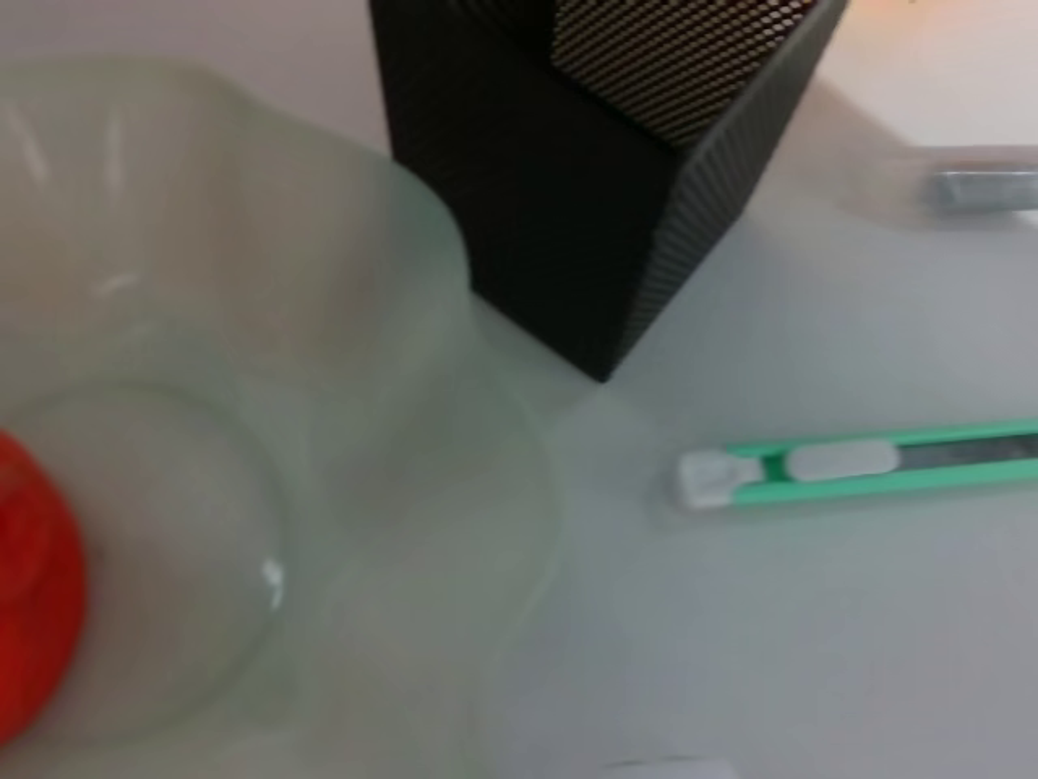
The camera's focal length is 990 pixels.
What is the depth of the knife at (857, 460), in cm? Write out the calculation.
True span ≈ 1.5 cm
Opposite edges: (855, 436), (860, 496)
Span in pixels = √((860 − 855)² + (496 − 436)²) = 60 px
Distance from the camera = focal length × true span ÷ span in pixels = 990 × 1.5 ÷ 60 = 24.8 cm
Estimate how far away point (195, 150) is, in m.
0.241
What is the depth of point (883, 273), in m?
0.286
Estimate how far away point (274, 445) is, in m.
0.257
